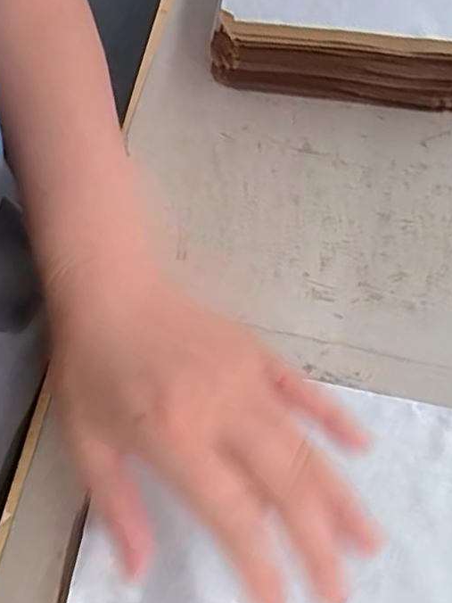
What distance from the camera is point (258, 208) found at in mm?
360

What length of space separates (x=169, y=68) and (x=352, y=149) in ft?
0.43

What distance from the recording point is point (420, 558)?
28.1 cm

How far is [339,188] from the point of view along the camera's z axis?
0.37 m

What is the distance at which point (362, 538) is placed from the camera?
0.22m

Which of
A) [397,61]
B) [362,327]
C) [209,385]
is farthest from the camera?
[397,61]

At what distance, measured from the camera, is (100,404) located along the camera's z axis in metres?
0.21

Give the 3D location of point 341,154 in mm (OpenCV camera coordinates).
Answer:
(67, -87, 381)

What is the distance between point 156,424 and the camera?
0.665 feet

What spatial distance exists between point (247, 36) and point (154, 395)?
0.820 ft

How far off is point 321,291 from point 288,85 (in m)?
0.14

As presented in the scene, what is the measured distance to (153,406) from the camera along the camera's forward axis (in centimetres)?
20.6

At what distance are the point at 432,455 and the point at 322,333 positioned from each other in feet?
0.27

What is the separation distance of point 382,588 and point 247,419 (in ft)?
0.41

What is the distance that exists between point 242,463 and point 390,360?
14.3cm

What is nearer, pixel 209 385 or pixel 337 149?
pixel 209 385

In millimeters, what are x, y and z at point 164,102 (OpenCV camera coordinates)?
(-42, -125, 383)

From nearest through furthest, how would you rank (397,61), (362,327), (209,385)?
1. (209,385)
2. (362,327)
3. (397,61)

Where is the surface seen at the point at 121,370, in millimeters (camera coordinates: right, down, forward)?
(-40, 27, 214)

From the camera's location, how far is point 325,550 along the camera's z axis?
21.2cm

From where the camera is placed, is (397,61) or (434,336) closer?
(434,336)

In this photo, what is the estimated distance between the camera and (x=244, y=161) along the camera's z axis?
374 mm
